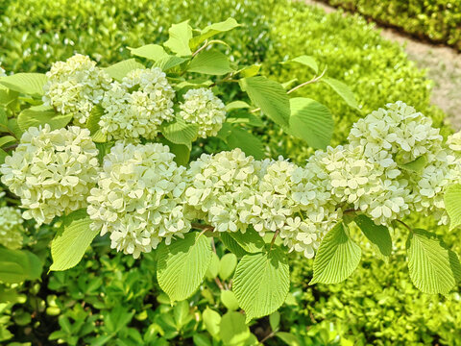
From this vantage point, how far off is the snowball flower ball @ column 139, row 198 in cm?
approx. 43 centimetres
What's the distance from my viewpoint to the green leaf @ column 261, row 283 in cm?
approx. 43 centimetres
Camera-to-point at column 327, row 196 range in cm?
approx. 43 centimetres
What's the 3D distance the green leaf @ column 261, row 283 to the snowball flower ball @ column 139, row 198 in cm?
approx. 11 centimetres
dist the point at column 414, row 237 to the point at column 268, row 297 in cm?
approx. 12 centimetres
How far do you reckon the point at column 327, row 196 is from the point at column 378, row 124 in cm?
approx. 7 centimetres
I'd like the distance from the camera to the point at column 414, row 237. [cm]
approx. 44 centimetres
